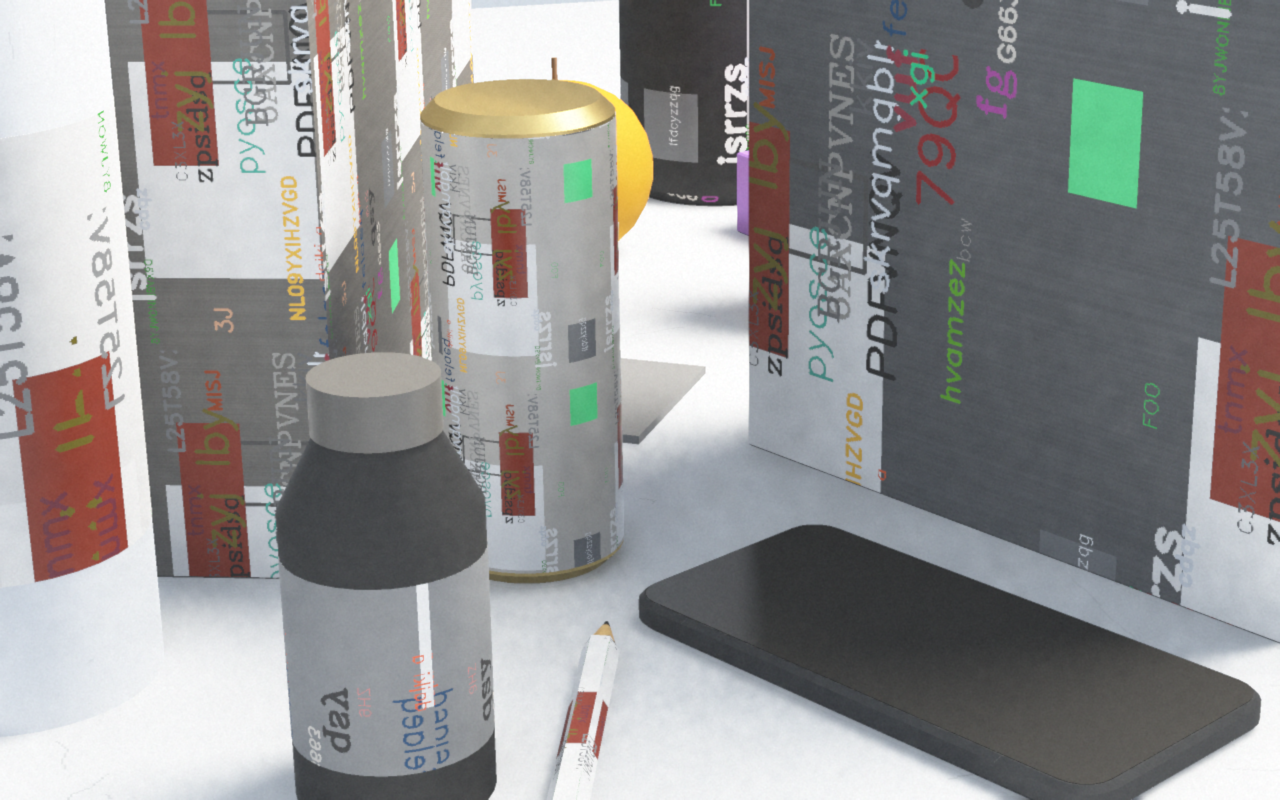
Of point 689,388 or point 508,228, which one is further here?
point 689,388

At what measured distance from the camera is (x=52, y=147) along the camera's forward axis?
0.559 meters

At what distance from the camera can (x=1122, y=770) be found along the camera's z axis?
555 mm

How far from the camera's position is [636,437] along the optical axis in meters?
0.777

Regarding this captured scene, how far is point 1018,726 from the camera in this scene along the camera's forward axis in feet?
1.889

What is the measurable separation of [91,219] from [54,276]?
0.017 m

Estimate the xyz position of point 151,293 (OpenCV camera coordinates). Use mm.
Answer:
(-133, -29, 656)

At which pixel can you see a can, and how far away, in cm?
(529, 315), 64.6 cm

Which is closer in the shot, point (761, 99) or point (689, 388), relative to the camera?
point (761, 99)

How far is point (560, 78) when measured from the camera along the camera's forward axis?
128.9 cm

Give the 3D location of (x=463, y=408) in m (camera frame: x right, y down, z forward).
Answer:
(-0.048, 0.002, 0.661)

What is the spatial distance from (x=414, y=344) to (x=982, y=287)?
0.206 metres

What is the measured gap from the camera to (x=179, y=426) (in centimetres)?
66.8

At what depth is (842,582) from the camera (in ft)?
2.150

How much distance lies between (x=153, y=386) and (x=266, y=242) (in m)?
0.054

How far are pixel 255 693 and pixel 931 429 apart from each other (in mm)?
217

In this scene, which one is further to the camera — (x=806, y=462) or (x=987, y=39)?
(x=806, y=462)

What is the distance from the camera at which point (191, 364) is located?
2.171 feet
